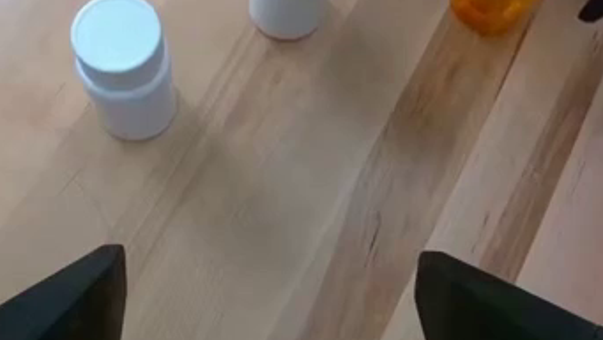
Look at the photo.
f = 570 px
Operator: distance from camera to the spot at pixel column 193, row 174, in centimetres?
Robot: It's roughly 27.5cm from the lens.
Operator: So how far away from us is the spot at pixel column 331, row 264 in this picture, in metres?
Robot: 0.270m or so.
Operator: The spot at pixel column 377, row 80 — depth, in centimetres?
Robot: It's 30.4cm away.
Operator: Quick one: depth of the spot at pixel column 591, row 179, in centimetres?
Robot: Roughly 30.3cm from the viewpoint.
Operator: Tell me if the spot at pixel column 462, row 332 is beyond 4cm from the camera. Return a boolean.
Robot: True
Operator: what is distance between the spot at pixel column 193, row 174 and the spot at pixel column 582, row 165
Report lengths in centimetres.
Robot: ~19.4cm
